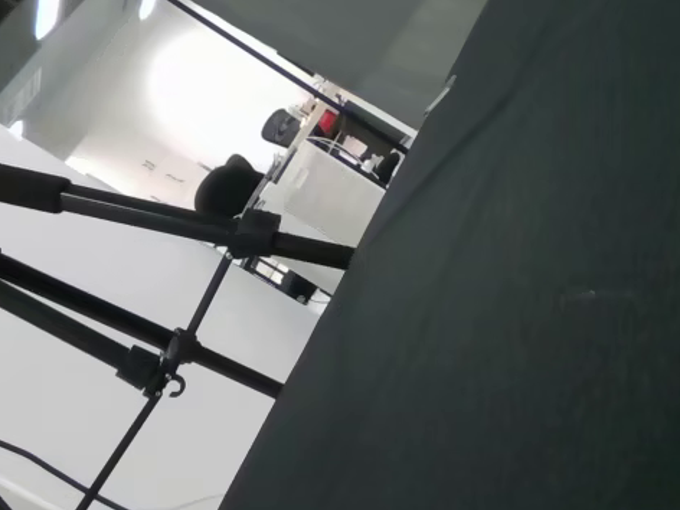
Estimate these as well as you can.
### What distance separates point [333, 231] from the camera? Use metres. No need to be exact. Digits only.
2.2

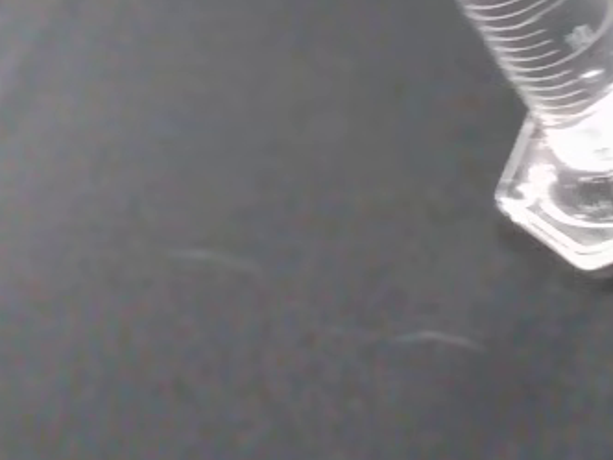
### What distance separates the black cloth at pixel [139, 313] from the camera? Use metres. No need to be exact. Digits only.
0.3

